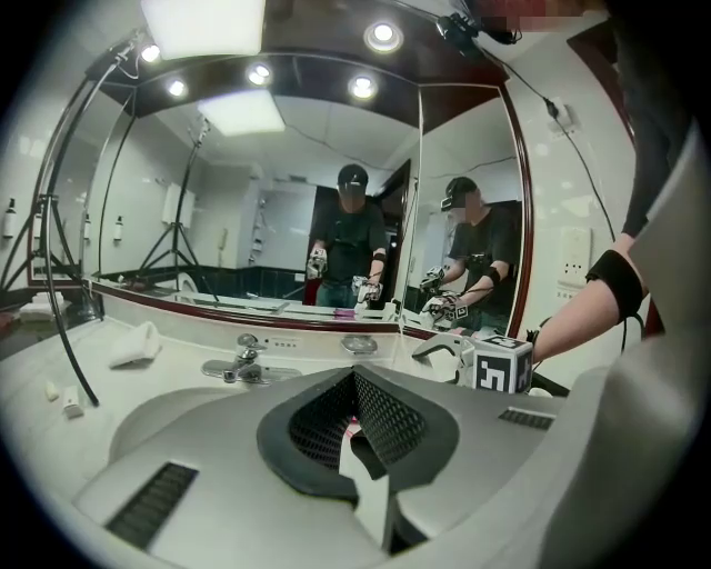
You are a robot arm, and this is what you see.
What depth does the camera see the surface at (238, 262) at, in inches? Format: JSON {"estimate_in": 68.2}
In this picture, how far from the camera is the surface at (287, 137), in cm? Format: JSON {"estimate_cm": 117.9}
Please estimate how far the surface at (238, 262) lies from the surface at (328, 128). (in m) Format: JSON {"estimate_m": 1.664}
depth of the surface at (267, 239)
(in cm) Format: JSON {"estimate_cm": 229.3}
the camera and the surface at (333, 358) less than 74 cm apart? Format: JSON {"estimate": true}
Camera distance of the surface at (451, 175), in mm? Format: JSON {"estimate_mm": 748}
